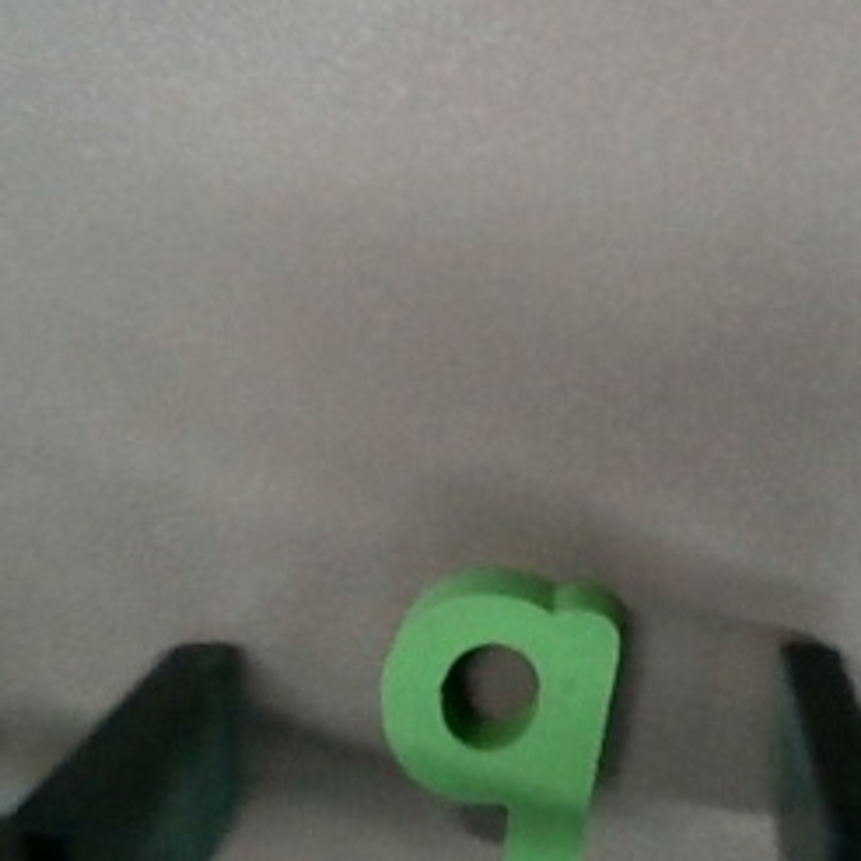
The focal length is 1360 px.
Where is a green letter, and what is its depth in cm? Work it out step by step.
Position in the image: (533, 761)
Edges: (383, 703), (603, 747)
Size in pixels = sqrt((603 - 383)**2 + (747 - 703)**2) = 224 px
Actual size ~ 2.4 cm
Distance from the camera = focal length * actual size / size in pixels = 1360 * 2.4 / 224 = 14.6 cm
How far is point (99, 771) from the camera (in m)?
0.127
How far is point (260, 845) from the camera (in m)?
0.153
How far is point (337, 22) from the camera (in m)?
0.142
